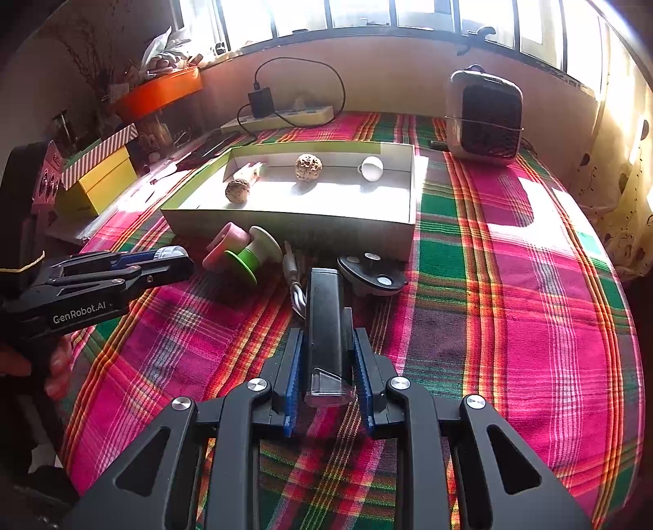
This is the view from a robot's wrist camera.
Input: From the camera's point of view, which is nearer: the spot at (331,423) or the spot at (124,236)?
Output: The spot at (331,423)
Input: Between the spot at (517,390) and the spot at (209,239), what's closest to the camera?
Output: The spot at (517,390)
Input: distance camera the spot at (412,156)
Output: Around 0.244 m
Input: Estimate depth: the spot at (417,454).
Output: Around 0.046 m
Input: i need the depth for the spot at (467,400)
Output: Around 0.063 m
